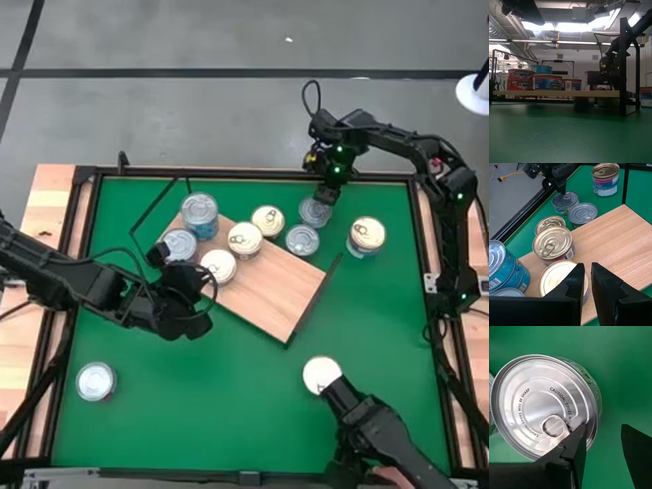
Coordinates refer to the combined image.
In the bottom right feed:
* **the silver-lidded tin near 545,405 offset from the gripper tips along pointing direction:** 0.3 inches
* **gripper line to the silver-lidded tin near 545,405, vertical (wrist cam):** up by 0.7 inches
* **the silver-lidded tin near 545,405 L-R distance from jaws:** left by 1.7 inches
